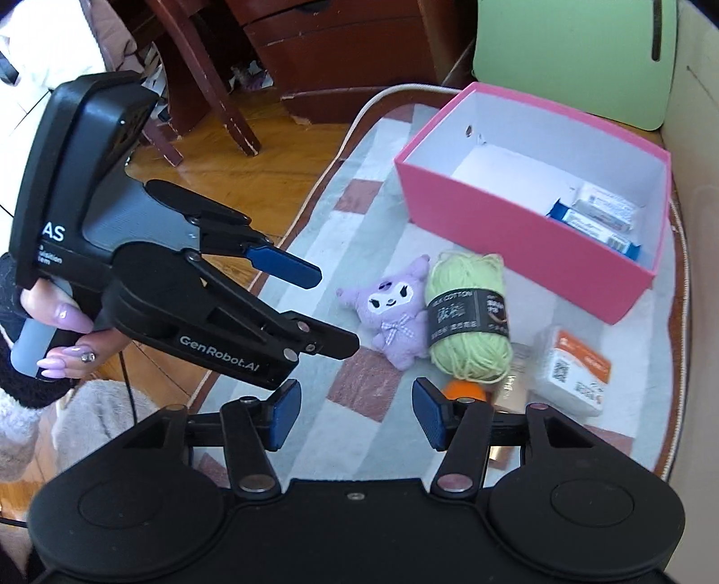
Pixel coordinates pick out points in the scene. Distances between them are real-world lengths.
So how far is pixel (564, 435) from pixel (296, 55)? Roughly is fine.
=> Approximately 25 inches.
distance camera pixel (564, 435)
Roughly is fine.
=> Somewhere near 3 inches.
Report the depth value at pixel (389, 152). Roughly is fine.
=> Somewhere near 19 inches.
